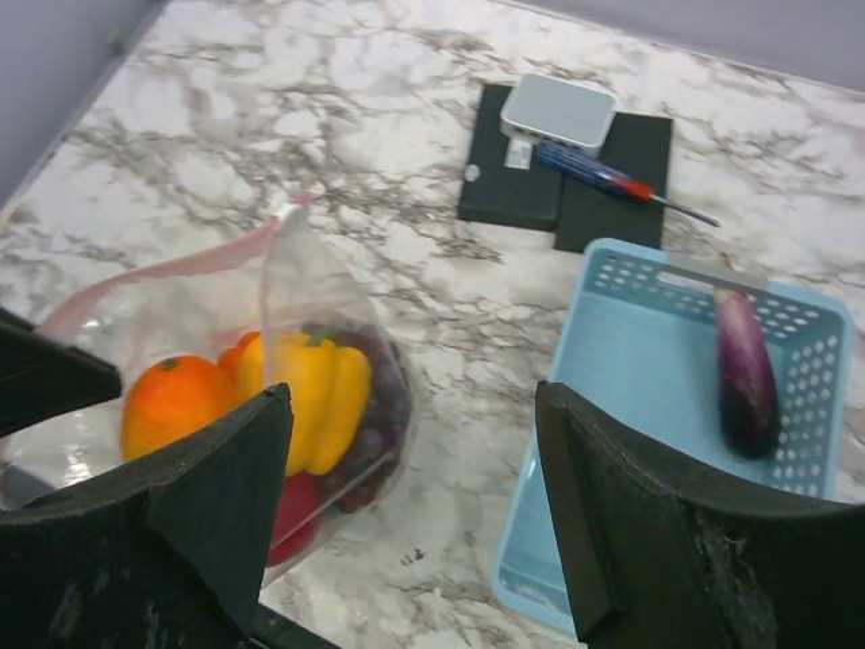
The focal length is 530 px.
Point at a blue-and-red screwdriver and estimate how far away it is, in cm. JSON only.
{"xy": [569, 161], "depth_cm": 52.3}
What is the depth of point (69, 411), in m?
0.24
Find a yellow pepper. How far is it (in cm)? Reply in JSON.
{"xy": [329, 377], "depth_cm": 30.7}
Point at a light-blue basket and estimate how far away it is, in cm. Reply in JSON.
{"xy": [638, 350], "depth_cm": 49.3}
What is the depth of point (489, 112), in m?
0.57
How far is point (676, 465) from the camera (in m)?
0.09
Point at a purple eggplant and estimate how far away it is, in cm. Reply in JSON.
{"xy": [749, 395], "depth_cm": 42.1}
